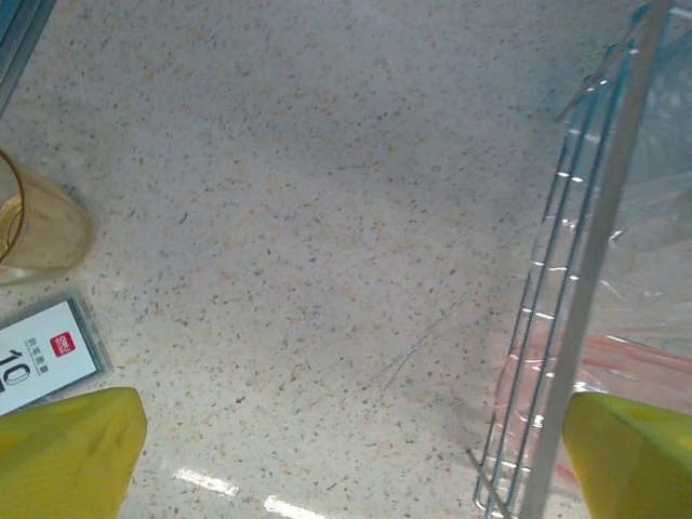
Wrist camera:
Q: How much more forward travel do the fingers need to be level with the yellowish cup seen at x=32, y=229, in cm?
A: approximately 10.7 cm
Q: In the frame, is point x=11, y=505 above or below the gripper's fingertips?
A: below
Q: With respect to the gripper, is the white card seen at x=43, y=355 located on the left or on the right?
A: left
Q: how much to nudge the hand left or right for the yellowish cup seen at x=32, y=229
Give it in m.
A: 0.147 m to the left
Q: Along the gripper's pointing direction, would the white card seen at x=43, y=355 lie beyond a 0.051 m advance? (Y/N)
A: Y
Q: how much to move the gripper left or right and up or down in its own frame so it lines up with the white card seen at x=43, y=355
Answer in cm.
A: 18.1 cm to the left, 8.9 cm down
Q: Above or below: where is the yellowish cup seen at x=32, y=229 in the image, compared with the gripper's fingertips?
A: above
